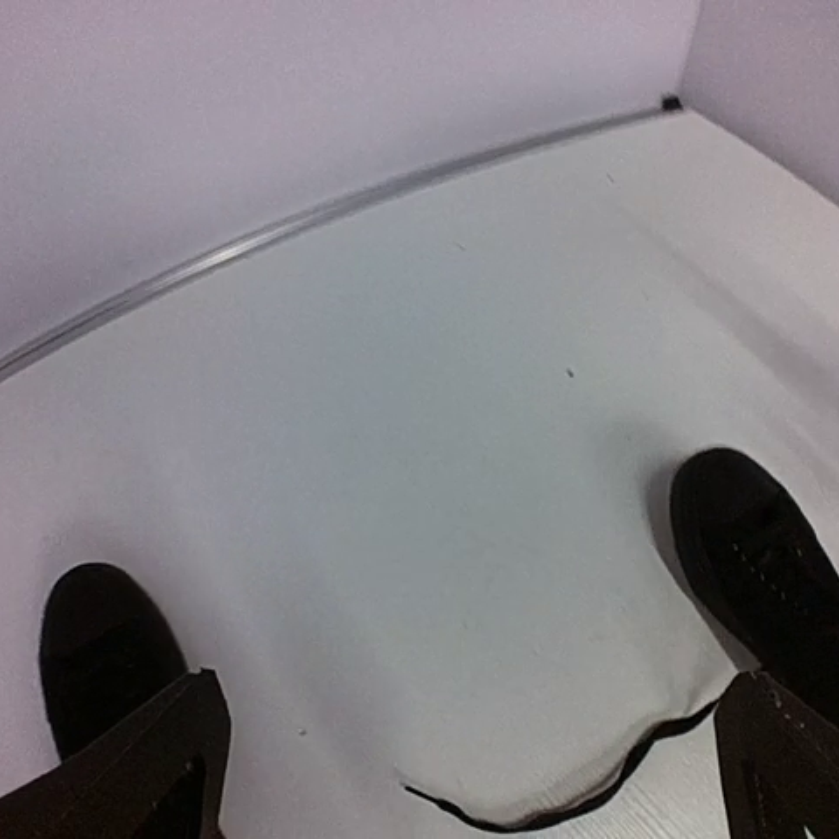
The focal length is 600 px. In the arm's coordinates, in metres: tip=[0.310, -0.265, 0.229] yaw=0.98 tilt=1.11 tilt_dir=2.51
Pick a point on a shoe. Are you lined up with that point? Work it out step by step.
Shoe: at (757, 567)
Spot straight below the gripper: (442, 774)
Gap right in the picture ~ 0.172 m
Gap up in the picture ~ 0.101 m
Picture right, in the arm's axes = (cos(yaw), sin(yaw)) = (cos(0.98), sin(0.98)) = (0.557, 0.830)
Picture up, in the arm's axes = (-sin(yaw), cos(yaw)) = (-0.830, 0.557)
Move = gap right * picture right + gap up * picture up = 0.172 * (0.557, 0.830) + 0.101 * (-0.830, 0.557) = (0.012, 0.199) m
Goal = tip + move = (0.310, -0.265) + (0.012, 0.199) = (0.322, -0.066) m
Distance to move = sqrt(0.012**2 + 0.199**2) = 0.199 m
Lined up (within 0.02 m)? 0.199 >= 0.02, so no
